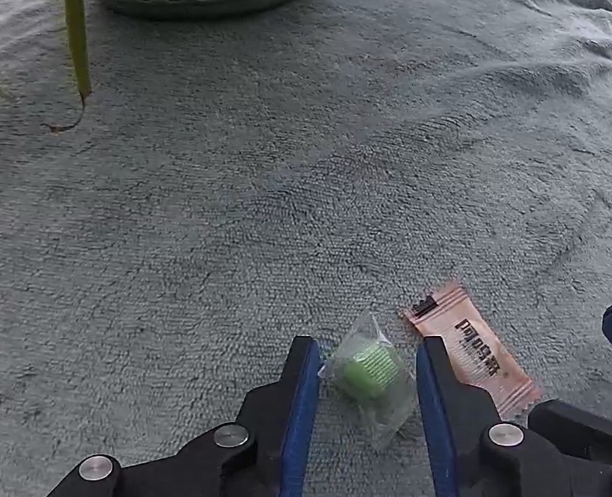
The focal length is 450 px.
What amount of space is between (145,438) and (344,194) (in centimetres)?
10.4

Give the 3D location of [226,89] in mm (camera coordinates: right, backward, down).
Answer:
(-35, -182, -67)

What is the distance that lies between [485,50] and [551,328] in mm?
165

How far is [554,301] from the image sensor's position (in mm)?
145

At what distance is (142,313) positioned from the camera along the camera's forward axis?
129 millimetres

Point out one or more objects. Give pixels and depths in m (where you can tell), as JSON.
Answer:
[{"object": "pink snack packet", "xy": [473, 352], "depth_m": 0.128}, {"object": "clear wrapper", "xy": [370, 374]}, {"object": "grey blanket", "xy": [304, 157], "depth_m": 0.166}]

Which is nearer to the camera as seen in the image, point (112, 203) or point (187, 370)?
point (187, 370)

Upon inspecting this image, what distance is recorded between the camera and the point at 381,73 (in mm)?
199

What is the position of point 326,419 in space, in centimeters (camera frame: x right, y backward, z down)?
(0.5, -11.9, 4.7)

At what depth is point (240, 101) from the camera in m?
0.179

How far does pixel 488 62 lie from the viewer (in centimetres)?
21.7

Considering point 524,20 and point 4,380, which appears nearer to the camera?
point 4,380

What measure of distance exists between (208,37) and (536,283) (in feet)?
0.600

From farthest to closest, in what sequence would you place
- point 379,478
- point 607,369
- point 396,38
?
point 396,38
point 607,369
point 379,478

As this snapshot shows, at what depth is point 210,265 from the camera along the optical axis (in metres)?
0.140

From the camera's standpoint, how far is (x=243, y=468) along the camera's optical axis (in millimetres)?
73

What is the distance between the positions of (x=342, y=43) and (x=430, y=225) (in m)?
0.111

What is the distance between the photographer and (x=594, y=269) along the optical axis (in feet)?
0.506
